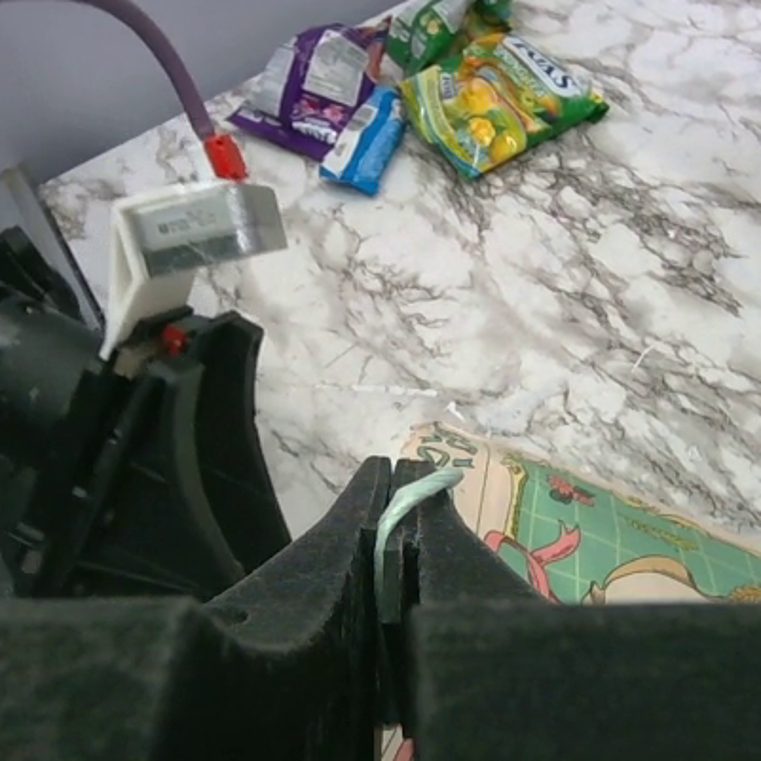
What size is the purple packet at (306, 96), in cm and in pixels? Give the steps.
True span ≈ 12.8 cm
Edges: (273, 143), (354, 28)
Span in pixels = √((354 − 273)² + (143 − 28)²) = 141 px
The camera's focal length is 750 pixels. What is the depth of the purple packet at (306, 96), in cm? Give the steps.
Depth = focal length × true span / span in pixels = 750 × 12.8 / 141 = 68.1 cm
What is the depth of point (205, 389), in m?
0.30
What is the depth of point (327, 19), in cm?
83.2
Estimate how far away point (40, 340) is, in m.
0.26
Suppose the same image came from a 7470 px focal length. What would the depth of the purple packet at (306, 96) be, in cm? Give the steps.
Depth = focal length × true span / span in pixels = 7470 × 12.8 / 141 = 678.1 cm
